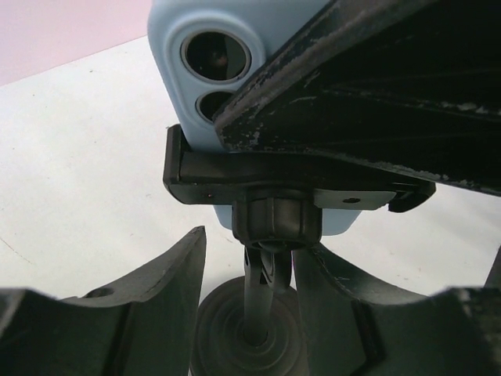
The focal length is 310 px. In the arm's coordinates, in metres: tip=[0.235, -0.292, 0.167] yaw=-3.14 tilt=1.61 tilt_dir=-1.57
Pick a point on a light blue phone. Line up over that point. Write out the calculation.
Light blue phone: pixel (196, 94)
Where the gripper would land: (244, 332)
Error right in the picture ≈ -0.017 m
Error up in the picture ≈ -0.010 m (measured in the arm's xy plane; from this camera angle, the point appears above the landing spot)
Picture right, in the arm's axes = (cos(yaw), sin(yaw)) = (cos(-3.14), sin(-3.14)) = (-1.000, -0.002)
Picture up, in the arm's axes = (-sin(yaw), cos(yaw)) = (0.002, -1.000)
Move = error right × picture right + error up × picture up = -0.017 × (-1.000, -0.002) + (-0.010) × (0.002, -1.000) = (0.017, 0.010) m
Goal = tip + move = (0.235, -0.292) + (0.017, 0.010) = (0.252, -0.282) m
Length of the move = √(0.017² + 0.010²) = 0.01972 m
Lined up before the move (within 0.02 m)? 0.01972 < 0.02, so yes
